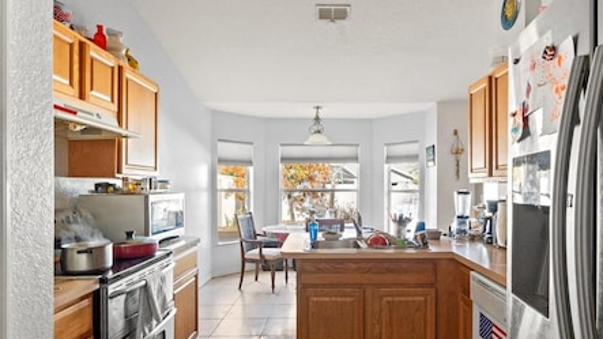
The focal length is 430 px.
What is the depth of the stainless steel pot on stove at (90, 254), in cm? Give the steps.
Edges: (60, 260), (113, 255)
Actual size: about 23.7 cm
Size in pixels = sqrt((113 - 60)^2 + (260 - 255)^2) = 53 px
Distance = focal length * actual size / size in pixels = 430 * 23.7 / 53 = 192.3 cm
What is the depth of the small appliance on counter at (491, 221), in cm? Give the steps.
Edges: (492, 200), (489, 243)
Actual size: about 34.1 cm
Size in pixels = sqrt((492 - 489)^2 + (243 - 200)^2) = 43 px
Distance = focal length * actual size / size in pixels = 430 * 34.1 / 43 = 341.0 cm
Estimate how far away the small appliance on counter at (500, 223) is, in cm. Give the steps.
Edges: (501, 200), (500, 247)
Actual size: about 32.9 cm
Size in pixels = sqrt((501 - 500)^2 + (247 - 200)^2) = 47 px
Distance = focal length * actual size / size in pixels = 430 * 32.9 / 47 = 301.0 cm
